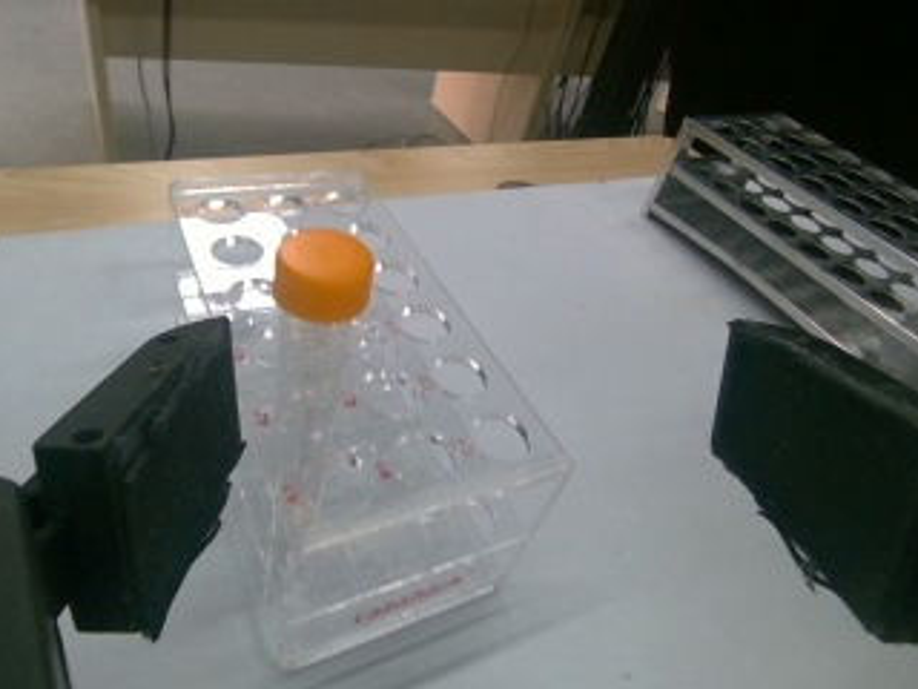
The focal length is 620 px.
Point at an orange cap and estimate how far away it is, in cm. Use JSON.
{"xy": [325, 265], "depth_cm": 12.9}
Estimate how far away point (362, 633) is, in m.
0.187
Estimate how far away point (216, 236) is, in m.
0.212
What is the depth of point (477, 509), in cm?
16.5
